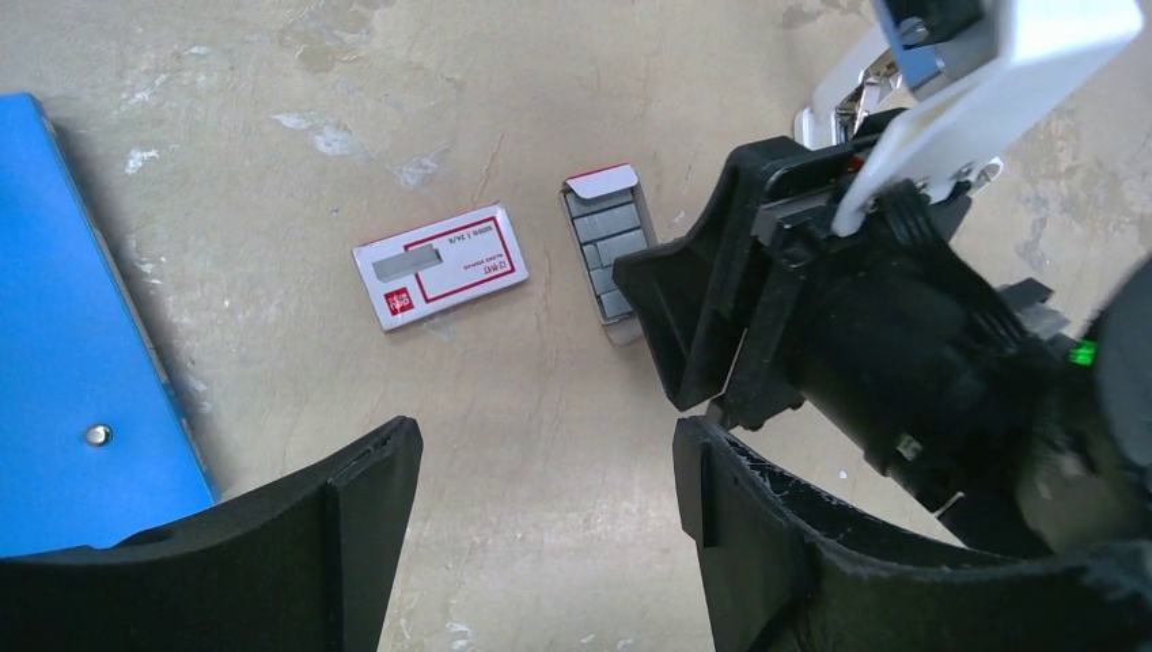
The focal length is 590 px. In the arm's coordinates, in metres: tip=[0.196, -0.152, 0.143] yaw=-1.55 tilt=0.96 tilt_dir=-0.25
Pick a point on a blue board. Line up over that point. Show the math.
Blue board: pixel (86, 495)
Spot straight below the gripper: (466, 405)
Error right in the picture ≈ -0.137 m
Error up in the picture ≈ -0.029 m
Picture right, in the arm's axes = (cos(yaw), sin(yaw)) = (cos(-1.55), sin(-1.55)) = (0.021, -1.000)
Picture up, in the arm's axes = (-sin(yaw), cos(yaw)) = (1.000, 0.021)
Move = error right × picture right + error up × picture up = -0.137 × (0.021, -1.000) + (-0.029) × (1.000, 0.021) = (-0.032, 0.136) m
New position = tip + move = (0.196, -0.152) + (-0.032, 0.136) = (0.164, -0.016) m
Distance to move = √((-0.032)² + 0.136²) = 0.140 m
Lined up to begin with (within 0.02 m)? 0.140 ≥ 0.02, so no
